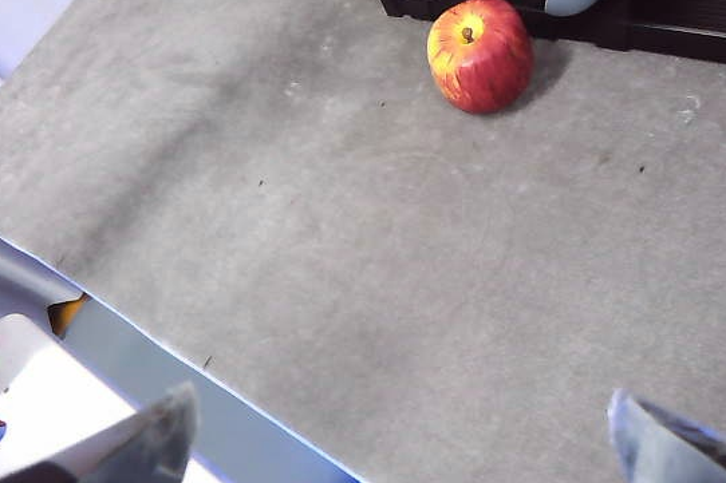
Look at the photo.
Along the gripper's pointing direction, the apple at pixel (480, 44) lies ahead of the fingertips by 31.2 cm.
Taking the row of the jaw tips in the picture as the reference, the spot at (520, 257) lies above it.
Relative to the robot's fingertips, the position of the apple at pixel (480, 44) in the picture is higher.
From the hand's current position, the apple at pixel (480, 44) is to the right.
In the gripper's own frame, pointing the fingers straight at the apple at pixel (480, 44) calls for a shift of 4.8 cm right and 7.9 cm up.
